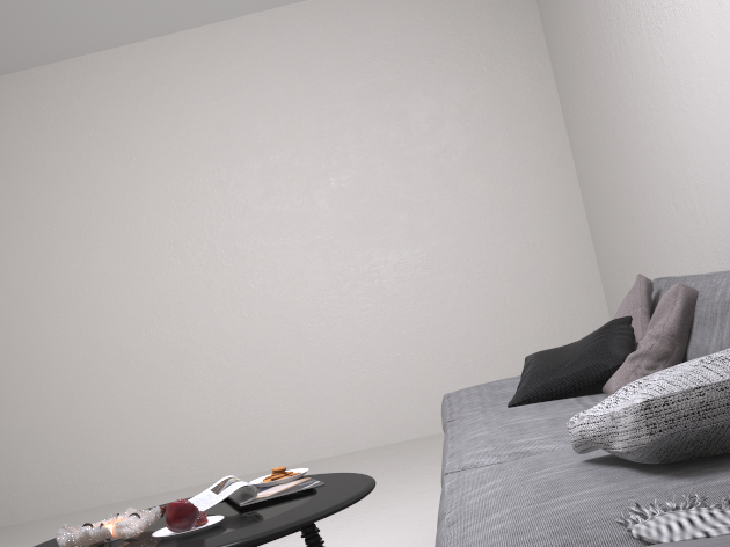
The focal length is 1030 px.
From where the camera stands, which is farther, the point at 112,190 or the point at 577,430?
the point at 112,190

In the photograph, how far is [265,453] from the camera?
7.28 m

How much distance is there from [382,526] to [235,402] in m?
3.20

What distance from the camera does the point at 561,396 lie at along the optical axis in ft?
10.5

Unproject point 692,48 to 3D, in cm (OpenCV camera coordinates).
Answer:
(118, -81, 369)

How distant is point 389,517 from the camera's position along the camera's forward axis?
4.44 m

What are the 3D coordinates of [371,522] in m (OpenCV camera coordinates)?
(0.03, 1.07, 4.43)

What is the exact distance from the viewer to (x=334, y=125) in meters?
7.32

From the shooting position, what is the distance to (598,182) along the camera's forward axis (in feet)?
20.8

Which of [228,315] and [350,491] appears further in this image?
[228,315]

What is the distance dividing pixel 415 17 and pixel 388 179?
1159 millimetres

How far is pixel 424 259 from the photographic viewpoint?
23.7ft

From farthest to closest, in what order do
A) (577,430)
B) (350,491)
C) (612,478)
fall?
1. (350,491)
2. (577,430)
3. (612,478)

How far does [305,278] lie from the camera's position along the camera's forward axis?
23.9 feet

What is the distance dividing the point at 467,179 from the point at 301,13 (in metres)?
1.68

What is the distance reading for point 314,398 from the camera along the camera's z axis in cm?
726

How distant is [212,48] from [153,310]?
6.34ft

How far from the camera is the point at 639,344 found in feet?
9.96

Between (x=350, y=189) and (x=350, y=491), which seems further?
(x=350, y=189)

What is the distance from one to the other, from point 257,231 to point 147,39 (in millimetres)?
1612

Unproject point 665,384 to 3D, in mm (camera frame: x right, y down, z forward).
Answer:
(504, 185, 1715)

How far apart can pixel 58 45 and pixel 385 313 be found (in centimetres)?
295

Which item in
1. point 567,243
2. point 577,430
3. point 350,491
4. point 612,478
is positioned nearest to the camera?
point 612,478
